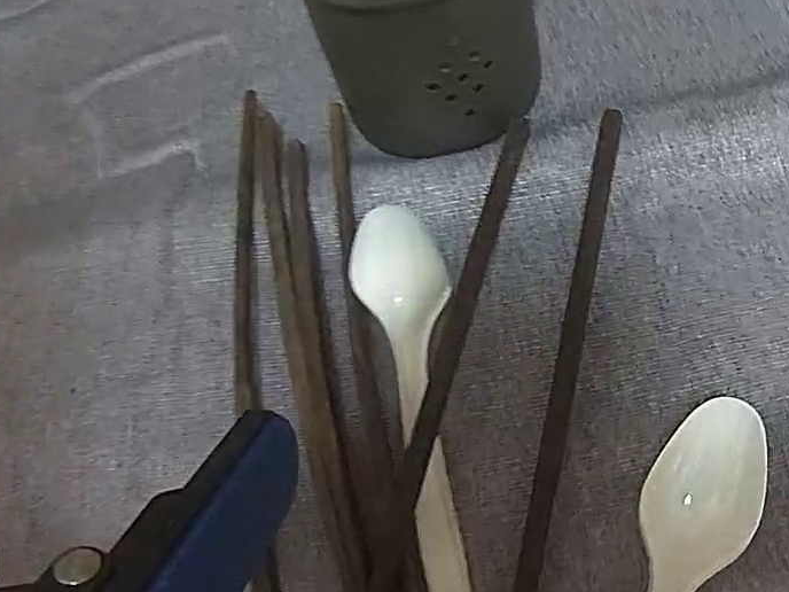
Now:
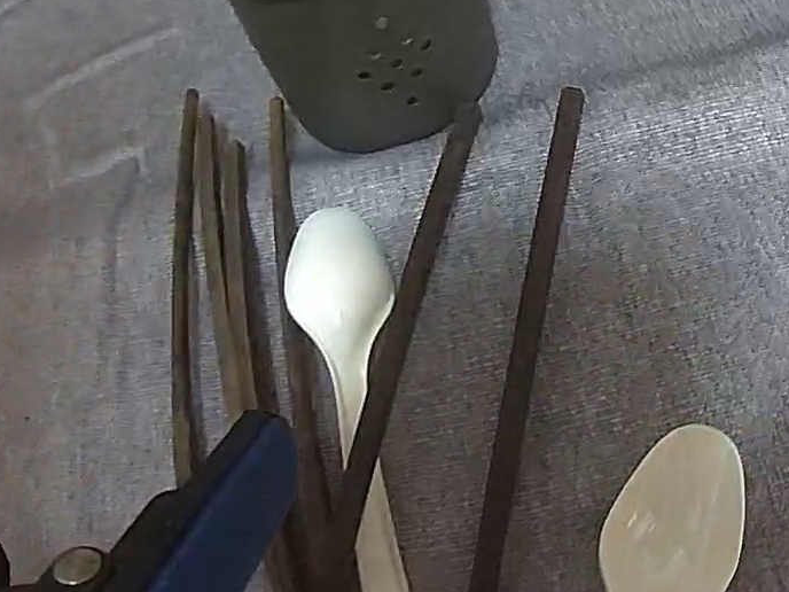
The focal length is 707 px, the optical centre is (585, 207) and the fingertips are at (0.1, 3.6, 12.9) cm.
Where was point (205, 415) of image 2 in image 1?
[265, 389]
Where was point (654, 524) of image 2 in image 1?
[687, 483]
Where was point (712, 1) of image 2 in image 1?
[731, 40]
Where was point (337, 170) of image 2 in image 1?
[396, 171]
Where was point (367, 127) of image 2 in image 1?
[428, 135]
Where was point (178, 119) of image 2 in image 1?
[236, 119]
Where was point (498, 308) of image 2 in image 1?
[545, 299]
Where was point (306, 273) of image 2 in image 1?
[370, 263]
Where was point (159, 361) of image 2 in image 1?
[216, 340]
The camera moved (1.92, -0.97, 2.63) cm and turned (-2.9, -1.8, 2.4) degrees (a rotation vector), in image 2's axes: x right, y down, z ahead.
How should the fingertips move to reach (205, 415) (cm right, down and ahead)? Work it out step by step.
In image 1: (265, 389)
Lens distortion: too large to triangulate
Depth by eye ~ 17.3 cm
Right of the camera ~ -10.7 cm
Down from the camera ~ 5.9 cm
From the fingertips = (right, down, depth) - fingertips = (-10.7, 5.9, 17.3) - (0.1, 3.6, 12.9) = (-10.8, 2.3, 4.4) cm
Between the fingers? no
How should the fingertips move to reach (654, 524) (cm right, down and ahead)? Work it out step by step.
In image 1: (687, 483)
Lens distortion: significant, but it mostly cancels in the depth
With the camera's turn undone = (687, 483) rotated by (2.9, 1.8, -2.4) degrees = (718, 439)
Disparity in y = 439 - 524 = -85 px
Pixels from centre = 439 - 207 = 232 px
Depth = (focal length * move down - pixels from centre * move ahead) / disparity = (707 * (-0.97) - 232 * 2.63) / (-85) = (-685.79 - 610.16) / (-85) = -1295.95 / (-85) = 15.2 cm
Right of the camera ~ 1.6 cm
Down from the camera ~ 7.4 cm
From the fingertips = (right, down, depth) - fingertips = (1.6, 7.4, 15.2) - (0.1, 3.6, 12.9) = (1.5, 3.8, 2.3) cm
Between the fingers? no
